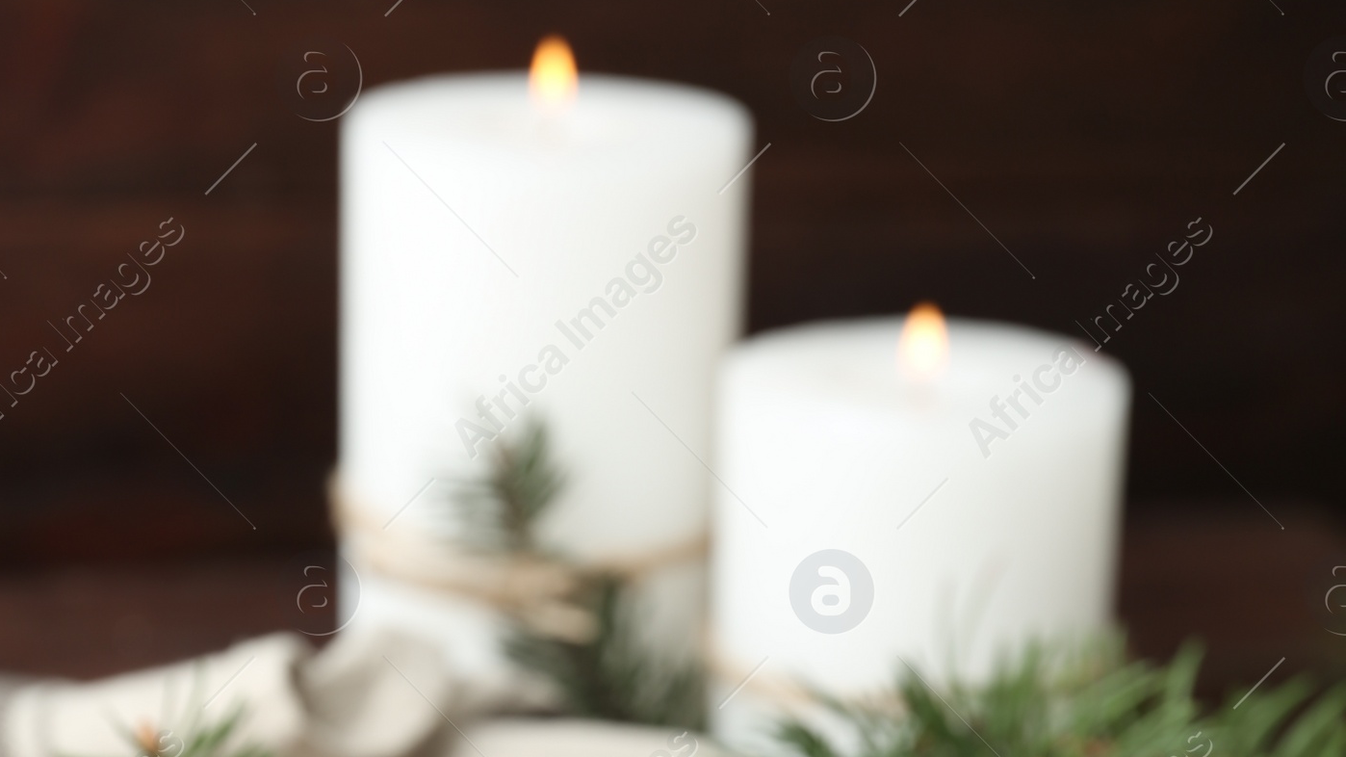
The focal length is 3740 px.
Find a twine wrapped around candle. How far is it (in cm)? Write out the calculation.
Pixel: (492, 573)
Endpoints: (349, 545), (700, 559)
Span in the image = sqrt((700 - 349)**2 + (559 - 545)**2) = 351 px
True span ~ 6.6 cm
Distance = focal length * true span / span in the image = 3740 * 6.6 / 351 = 70.3 cm
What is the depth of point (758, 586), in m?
0.665
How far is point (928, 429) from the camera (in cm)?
64.5
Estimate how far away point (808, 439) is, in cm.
65.2
